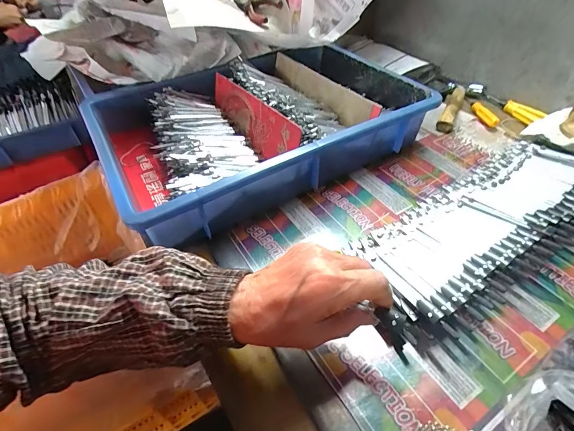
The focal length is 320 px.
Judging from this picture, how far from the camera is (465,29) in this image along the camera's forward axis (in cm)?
57.1

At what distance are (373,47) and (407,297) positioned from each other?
0.56 metres

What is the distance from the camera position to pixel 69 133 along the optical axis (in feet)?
2.54

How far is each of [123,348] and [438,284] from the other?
27.4cm

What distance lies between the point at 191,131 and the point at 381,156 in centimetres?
27.8

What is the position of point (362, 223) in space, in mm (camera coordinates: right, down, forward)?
(91, 10, 392)

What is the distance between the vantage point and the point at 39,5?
1103 mm

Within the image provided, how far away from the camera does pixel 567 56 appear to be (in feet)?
1.54

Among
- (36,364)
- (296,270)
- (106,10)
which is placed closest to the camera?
(296,270)

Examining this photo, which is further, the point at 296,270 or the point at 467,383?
the point at 467,383

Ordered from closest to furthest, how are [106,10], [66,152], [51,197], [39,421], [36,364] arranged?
[36,364] < [106,10] < [39,421] < [51,197] < [66,152]

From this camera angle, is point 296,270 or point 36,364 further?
point 36,364

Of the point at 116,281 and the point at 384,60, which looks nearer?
the point at 116,281

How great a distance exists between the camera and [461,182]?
0.43m

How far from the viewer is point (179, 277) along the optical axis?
0.24m

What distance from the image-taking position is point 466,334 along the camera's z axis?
0.29m

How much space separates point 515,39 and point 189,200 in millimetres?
566

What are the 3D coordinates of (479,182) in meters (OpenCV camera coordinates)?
(0.246, -0.043, 0.413)

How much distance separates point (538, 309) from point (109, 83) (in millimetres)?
622

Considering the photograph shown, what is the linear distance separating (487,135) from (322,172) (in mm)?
290

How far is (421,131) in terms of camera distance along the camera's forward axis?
0.51 metres

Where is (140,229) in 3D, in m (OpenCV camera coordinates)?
(-0.138, 0.013, 0.305)

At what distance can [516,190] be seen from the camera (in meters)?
0.39
